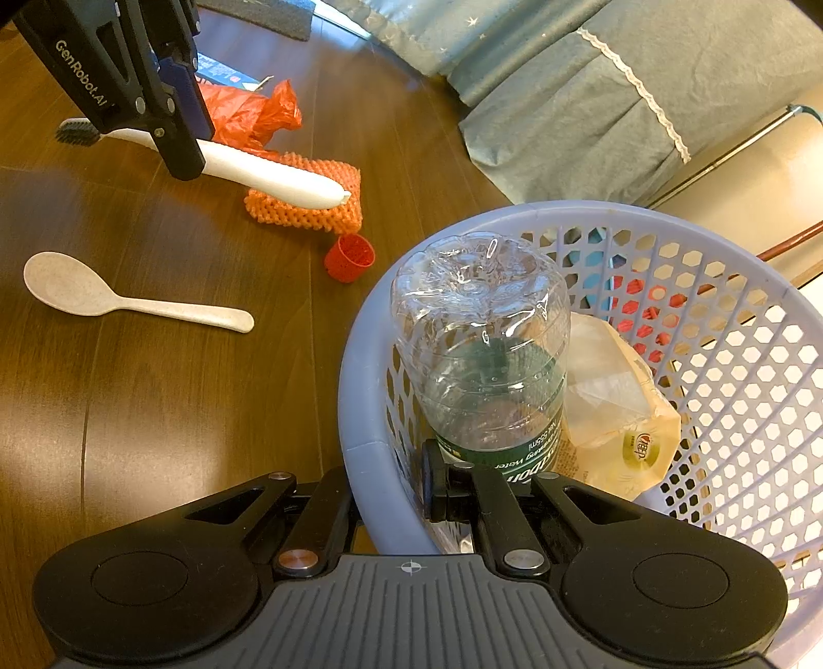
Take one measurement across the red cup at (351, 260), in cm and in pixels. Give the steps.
Actual size ≈ 3.0 cm
Edges: (335, 244), (363, 272)
Size in the image = √((363 - 335)² + (272 - 244)²) = 40 px
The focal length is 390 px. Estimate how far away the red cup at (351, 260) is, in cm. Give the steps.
Depth = focal length × actual size / size in the image = 390 × 3.0 / 40 = 29.2 cm
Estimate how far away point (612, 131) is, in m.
0.567
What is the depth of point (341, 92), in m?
0.467
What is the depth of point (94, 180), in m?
0.182
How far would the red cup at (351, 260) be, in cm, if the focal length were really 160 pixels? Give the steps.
Depth = focal length × actual size / size in the image = 160 × 3.0 / 40 = 12.0 cm
